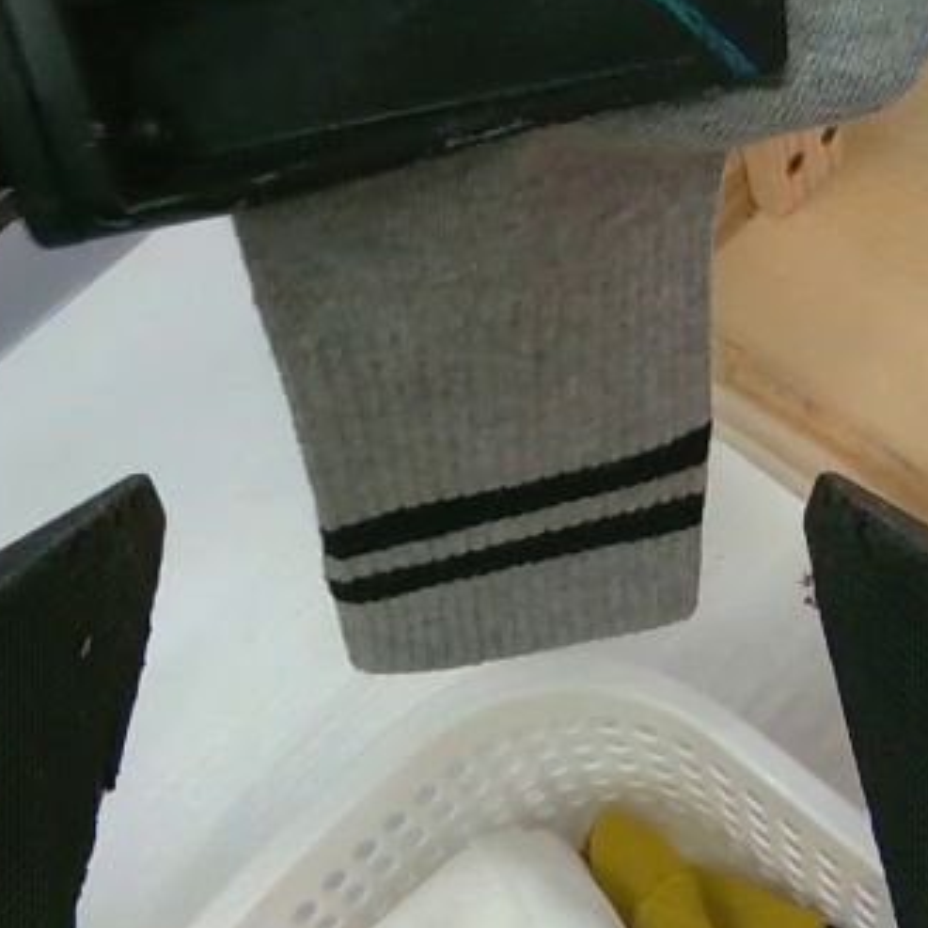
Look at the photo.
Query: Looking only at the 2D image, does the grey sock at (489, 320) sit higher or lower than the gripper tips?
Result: higher
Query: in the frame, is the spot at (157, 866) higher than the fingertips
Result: no
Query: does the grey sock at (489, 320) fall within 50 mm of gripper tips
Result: yes
